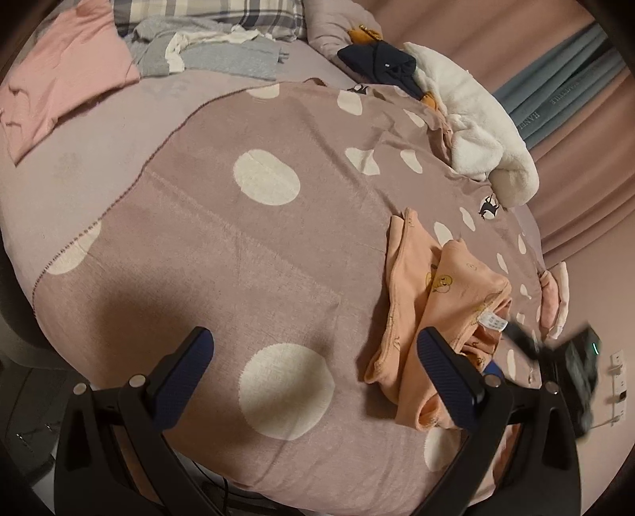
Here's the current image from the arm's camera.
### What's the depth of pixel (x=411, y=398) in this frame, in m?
0.150 m

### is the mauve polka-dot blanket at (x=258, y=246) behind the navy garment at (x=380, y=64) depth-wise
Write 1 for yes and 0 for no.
0

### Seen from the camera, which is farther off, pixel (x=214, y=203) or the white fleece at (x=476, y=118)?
the white fleece at (x=476, y=118)

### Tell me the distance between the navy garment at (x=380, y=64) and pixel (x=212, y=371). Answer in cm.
72.0 cm

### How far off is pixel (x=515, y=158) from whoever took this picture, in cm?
47.3 cm

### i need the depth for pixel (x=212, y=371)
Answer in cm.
12.4 cm

